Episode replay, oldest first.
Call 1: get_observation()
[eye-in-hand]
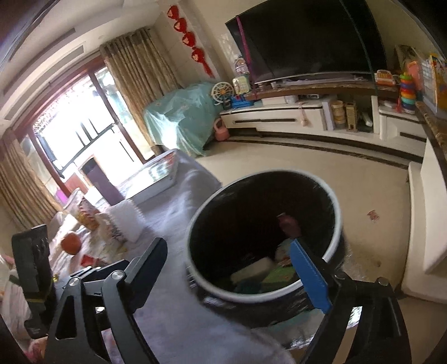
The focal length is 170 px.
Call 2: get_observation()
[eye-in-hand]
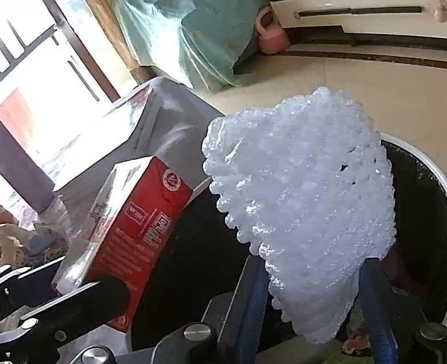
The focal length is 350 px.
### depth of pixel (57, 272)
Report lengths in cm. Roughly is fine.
about 16 cm

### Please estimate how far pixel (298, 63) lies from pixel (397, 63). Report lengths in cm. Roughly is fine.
about 51 cm

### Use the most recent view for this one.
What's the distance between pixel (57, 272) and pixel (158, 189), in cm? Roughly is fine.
about 7 cm

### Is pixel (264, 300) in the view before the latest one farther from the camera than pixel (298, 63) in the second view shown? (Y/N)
N

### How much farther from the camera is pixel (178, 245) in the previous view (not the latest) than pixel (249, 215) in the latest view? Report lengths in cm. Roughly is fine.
14 cm

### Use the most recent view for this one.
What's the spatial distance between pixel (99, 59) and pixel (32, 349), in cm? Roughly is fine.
about 257 cm

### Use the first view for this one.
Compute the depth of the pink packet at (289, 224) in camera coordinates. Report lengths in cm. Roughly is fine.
about 28 cm

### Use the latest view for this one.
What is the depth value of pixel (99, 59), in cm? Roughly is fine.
about 233 cm

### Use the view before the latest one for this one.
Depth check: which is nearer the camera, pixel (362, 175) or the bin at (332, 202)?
the bin at (332, 202)

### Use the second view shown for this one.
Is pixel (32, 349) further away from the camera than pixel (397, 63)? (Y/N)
N

